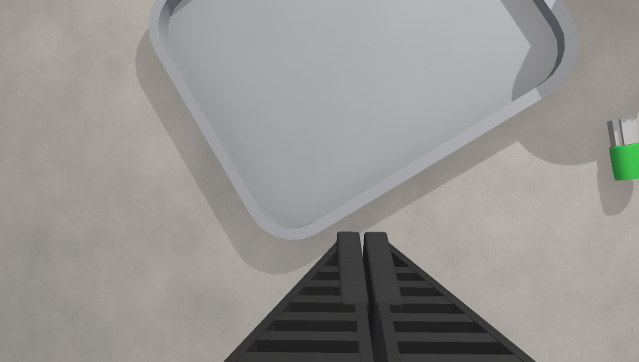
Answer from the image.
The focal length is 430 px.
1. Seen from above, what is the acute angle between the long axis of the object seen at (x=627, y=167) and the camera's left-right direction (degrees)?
81 deg
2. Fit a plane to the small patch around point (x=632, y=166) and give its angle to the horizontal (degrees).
3 deg
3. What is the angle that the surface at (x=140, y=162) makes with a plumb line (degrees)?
90 deg
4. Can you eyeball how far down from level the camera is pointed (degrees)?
78 deg
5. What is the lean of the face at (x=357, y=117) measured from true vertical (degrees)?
90 deg
